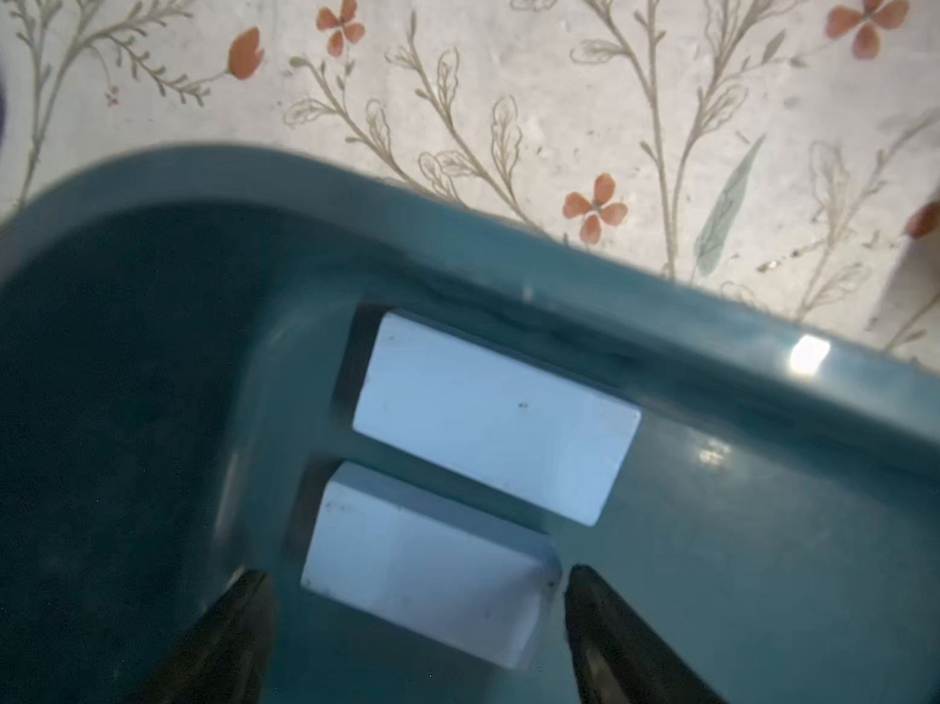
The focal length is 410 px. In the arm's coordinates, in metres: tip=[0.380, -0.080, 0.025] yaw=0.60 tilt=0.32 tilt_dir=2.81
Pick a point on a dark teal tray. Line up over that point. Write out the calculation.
Dark teal tray: pixel (872, 537)
Spot straight below the gripper: (436, 580)
Gap right in the picture ≈ 0.095 m
Gap up in the picture ≈ 0.013 m
Picture right, in the arm's axes = (cos(yaw), sin(yaw)) = (cos(0.60), sin(0.60)) = (0.825, 0.565)
Picture up, in the arm's axes = (-sin(yaw), cos(yaw)) = (-0.565, 0.825)
Move = gap right * picture right + gap up * picture up = 0.095 * (0.825, 0.565) + 0.013 * (-0.565, 0.825) = (0.071, 0.064) m
New position = tip + move = (0.380, -0.080) + (0.071, 0.064) = (0.451, -0.016) m
Length of the move = sqrt(0.071^2 + 0.064^2) = 0.096 m
Lined up before moving (within 0.02 m)? 0.096 >= 0.02, so no
